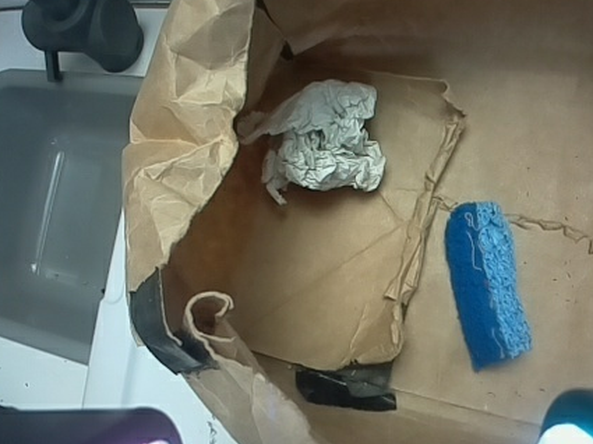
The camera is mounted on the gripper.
More than 1 cm wide: is that true of the blue sponge at (486,282)? -> yes
Seen from the camera, which is farther off, the paper bag at (180,102) or the crumpled paper ball at (321,137)? Tell me briefly. -> The crumpled paper ball, it's more distant.
The blue sponge at (486,282) is how far from the camera? Tell me briefly. -> Looks like 19.0 cm.
